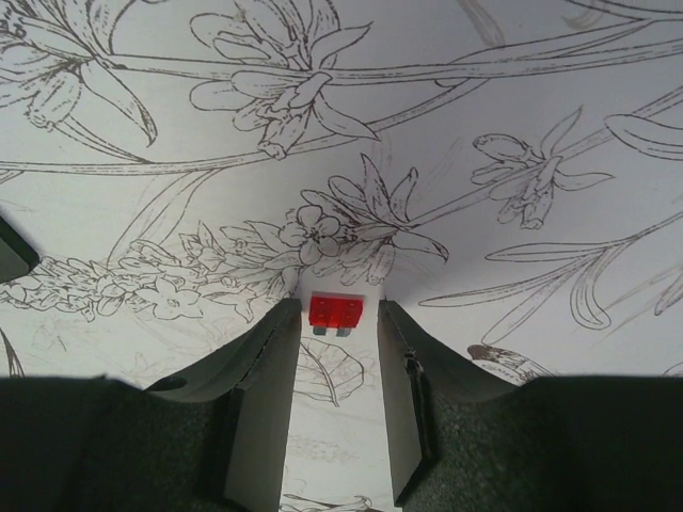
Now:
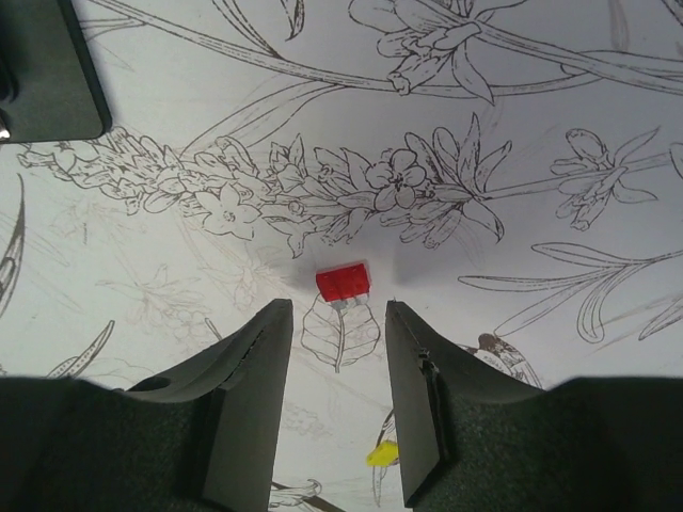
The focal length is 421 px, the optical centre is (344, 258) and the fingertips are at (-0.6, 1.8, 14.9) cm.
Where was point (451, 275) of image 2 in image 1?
[411, 302]
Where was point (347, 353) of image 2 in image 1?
[339, 389]
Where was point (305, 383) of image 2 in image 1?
[312, 420]
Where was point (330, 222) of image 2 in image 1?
[266, 285]
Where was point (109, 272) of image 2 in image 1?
[97, 368]
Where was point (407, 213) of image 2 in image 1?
[337, 260]
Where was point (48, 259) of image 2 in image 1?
[44, 369]
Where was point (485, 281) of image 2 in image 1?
[449, 299]
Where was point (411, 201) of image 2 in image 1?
[336, 248]
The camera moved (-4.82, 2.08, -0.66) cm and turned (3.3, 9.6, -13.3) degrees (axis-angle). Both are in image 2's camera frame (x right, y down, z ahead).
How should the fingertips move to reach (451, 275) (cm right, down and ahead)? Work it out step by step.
Match in image 1: (411, 302)
Lens distortion: small
With the camera's turn undone = (411, 302) rotated by (-3.3, -9.6, 13.3) degrees = (326, 332)
Parallax in x = 326 - 451 = -125 px
Pixels from centre = 326 - 344 = -18 px
Depth = (focal length × move right - pixels from centre × move ahead) / parallax = (421 × (-4.82) - (-18) × (-0.66)) / (-125) = (-2029.22 - 11.88) / (-125) = -2041.1 / (-125) = 16.3 cm
Right of the camera = (x - centre x) × depth / focal length = (451 - 344) × 16.3 / 421 = 4.1 cm
Down from the camera = (y - centre y) × depth / focal length = (275 - 258) × 16.3 / 421 = 0.7 cm
From the fingertips = (right, down, depth) - fingertips = (4.1, 0.7, 16.3) - (-0.6, 1.8, 14.9) = (4.7, -1.1, 1.4) cm
Would the fingertips close on that exact spot? no
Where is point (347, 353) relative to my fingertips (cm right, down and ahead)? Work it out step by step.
Match in image 1: (339, 389)
Lens distortion: small
With the camera's turn undone = (339, 389) rotated by (-3.3, -9.6, 13.3) degrees = (233, 406)
Parallax in x = 233 - 347 = -114 px
Pixels from centre = 233 - 344 = -111 px
Depth = (focal length × move right - pixels from centre × move ahead) / parallax = (421 × (-4.82) - (-111) × (-0.66)) / (-114) = (-2029.22 - 73.26) / (-114) = -2102.48 / (-114) = 18.4 cm
Right of the camera = (x - centre x) × depth / focal length = (347 - 344) × 18.4 / 421 = 0.1 cm
Down from the camera = (y - centre y) × depth / focal length = (353 - 258) × 18.4 / 421 = 4.2 cm
From the fingertips = (right, down, depth) - fingertips = (0.1, 4.2, 18.4) - (-0.6, 1.8, 14.9) = (0.7, 2.4, 3.5) cm
Would the fingertips close on that exact spot? no
